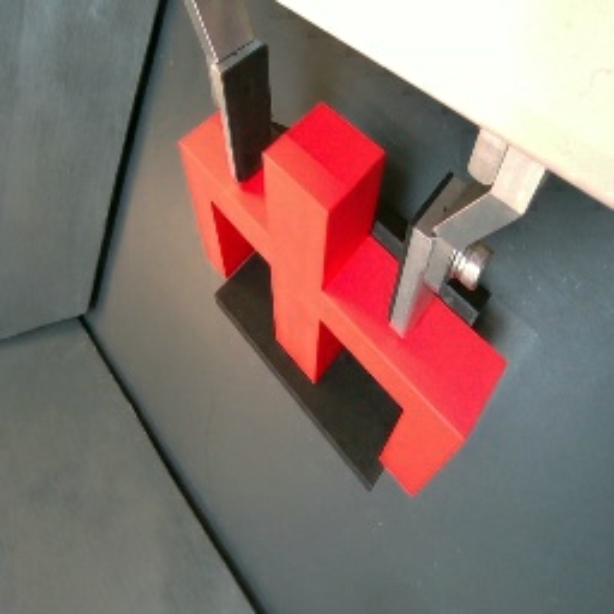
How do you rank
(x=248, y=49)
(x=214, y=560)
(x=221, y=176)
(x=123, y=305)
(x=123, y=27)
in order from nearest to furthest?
(x=248, y=49) < (x=221, y=176) < (x=123, y=27) < (x=214, y=560) < (x=123, y=305)

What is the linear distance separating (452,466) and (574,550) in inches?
2.24

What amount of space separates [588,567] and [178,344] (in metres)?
0.27

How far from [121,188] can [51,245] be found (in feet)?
0.24

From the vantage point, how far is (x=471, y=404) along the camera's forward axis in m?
0.13

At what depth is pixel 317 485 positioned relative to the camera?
244 mm

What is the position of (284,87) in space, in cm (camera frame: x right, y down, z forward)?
(-1.0, -10.1, 22.8)

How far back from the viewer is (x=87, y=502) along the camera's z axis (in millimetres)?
307

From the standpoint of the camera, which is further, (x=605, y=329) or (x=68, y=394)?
(x=68, y=394)

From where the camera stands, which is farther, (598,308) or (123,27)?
(123,27)

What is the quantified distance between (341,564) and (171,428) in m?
0.16

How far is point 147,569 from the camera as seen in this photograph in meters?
0.29

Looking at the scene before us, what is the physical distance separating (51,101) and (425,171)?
276mm

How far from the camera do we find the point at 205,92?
26.1 cm

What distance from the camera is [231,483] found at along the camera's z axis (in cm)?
28.7

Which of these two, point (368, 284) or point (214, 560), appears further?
point (214, 560)

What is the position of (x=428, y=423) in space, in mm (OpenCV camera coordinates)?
(46, 31, 134)

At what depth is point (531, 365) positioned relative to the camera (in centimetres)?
17.4

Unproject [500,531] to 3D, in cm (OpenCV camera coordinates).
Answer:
(10.1, 8.6, 18.8)

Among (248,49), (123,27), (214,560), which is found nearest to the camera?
(248,49)

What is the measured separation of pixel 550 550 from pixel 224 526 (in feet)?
0.72

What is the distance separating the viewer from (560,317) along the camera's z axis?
16.6cm

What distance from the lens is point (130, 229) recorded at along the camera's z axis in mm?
320
